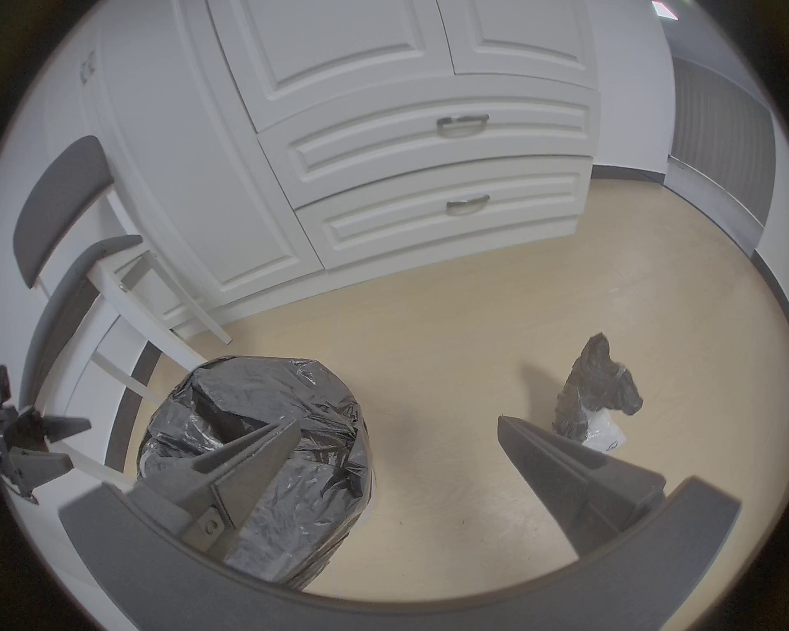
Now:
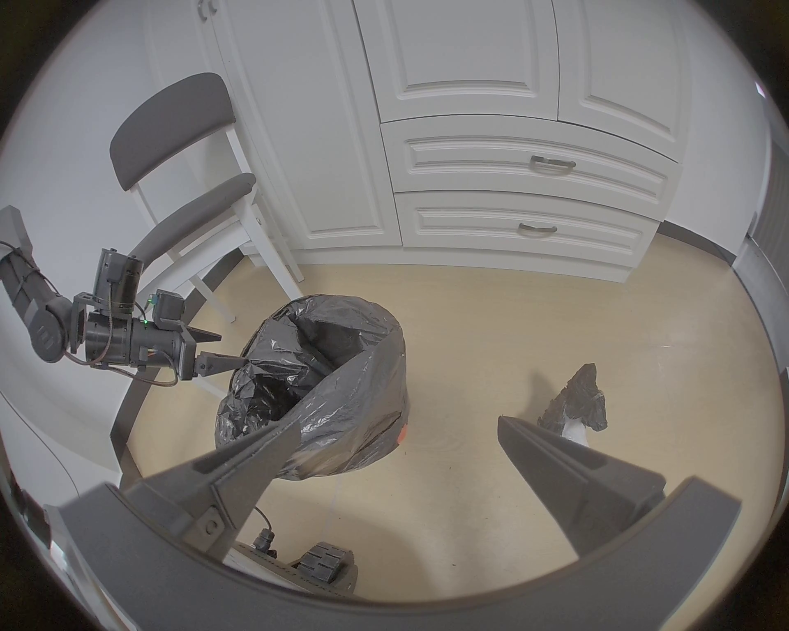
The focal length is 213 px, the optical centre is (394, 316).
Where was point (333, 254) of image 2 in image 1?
[254, 301]
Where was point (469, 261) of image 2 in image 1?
[405, 262]
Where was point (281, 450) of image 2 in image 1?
on the gripper
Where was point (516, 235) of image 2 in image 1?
[447, 217]
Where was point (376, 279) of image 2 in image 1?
[307, 316]
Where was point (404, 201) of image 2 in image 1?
[309, 216]
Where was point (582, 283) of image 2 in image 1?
[533, 247]
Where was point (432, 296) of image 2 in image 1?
[373, 316]
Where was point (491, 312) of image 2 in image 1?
[447, 312]
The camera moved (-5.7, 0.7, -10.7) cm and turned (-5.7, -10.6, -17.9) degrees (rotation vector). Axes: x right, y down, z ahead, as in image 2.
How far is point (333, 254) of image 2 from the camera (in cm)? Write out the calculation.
Same point in image 1: (254, 301)
Lens distortion: too large to triangulate
Depth ≈ 78.2 cm
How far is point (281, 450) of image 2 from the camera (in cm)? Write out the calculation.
Same point in image 1: it moves with the camera, so can't triangulate
Depth ≈ 7.0 cm
